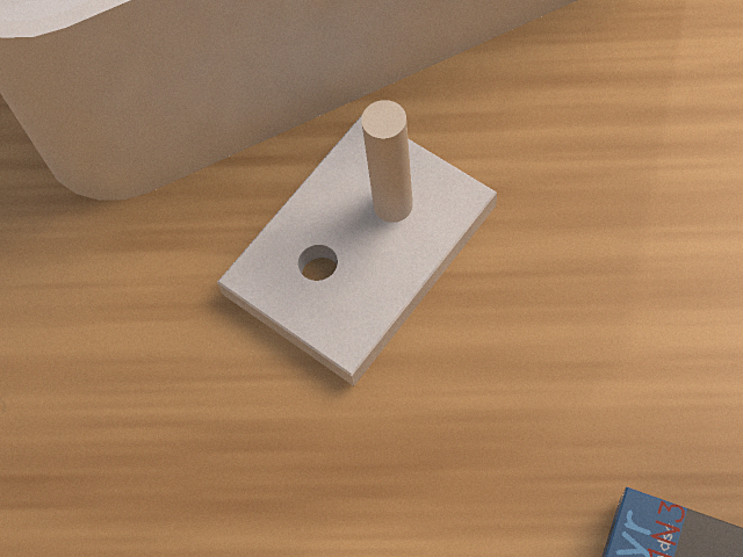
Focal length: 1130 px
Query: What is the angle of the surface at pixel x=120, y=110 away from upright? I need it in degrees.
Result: 0
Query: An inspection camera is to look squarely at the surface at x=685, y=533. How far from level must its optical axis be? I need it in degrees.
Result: 90
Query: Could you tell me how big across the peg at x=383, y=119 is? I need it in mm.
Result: 11
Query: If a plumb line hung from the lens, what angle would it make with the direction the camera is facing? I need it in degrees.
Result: 25
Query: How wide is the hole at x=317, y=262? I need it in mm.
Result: 11
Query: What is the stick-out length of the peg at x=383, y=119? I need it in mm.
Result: 42
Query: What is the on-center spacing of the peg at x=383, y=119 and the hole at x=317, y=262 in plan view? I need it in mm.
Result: 26
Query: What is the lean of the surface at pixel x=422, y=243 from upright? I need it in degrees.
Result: 90
